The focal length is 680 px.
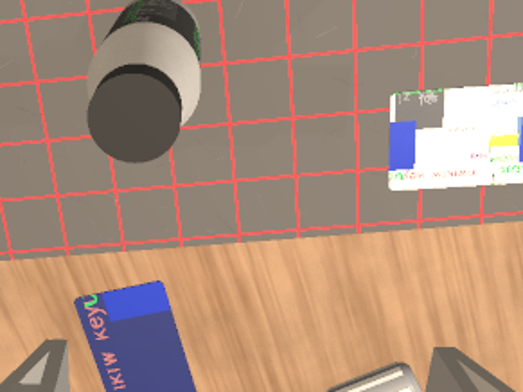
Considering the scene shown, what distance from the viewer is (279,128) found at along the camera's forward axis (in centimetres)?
35.5

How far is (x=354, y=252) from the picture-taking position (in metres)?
0.392

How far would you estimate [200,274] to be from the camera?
1.278 feet

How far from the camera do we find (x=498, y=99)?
358 mm

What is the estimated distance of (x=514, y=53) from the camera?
0.349 meters

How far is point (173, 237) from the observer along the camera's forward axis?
0.377 m

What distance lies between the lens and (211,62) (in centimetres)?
33.7
